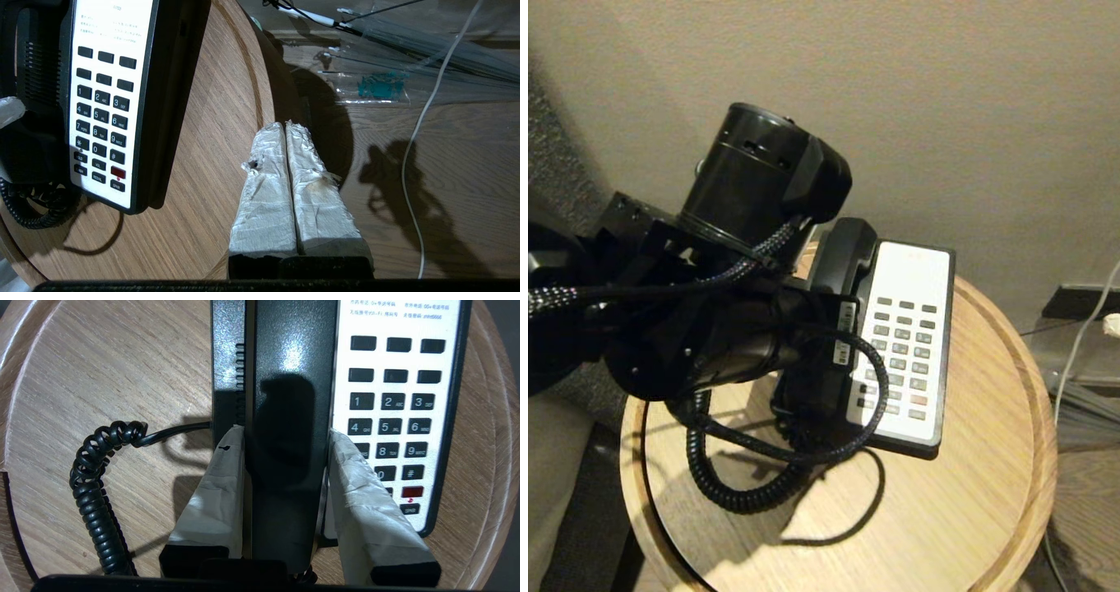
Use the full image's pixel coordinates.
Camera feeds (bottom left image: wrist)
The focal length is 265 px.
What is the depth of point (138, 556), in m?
0.20
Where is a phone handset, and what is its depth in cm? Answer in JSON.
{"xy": [290, 402], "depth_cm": 13.2}
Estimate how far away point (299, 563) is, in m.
0.15
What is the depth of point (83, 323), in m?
0.17
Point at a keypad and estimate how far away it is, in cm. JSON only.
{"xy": [390, 422], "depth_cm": 16.3}
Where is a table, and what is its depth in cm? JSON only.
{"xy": [102, 369], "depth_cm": 17.7}
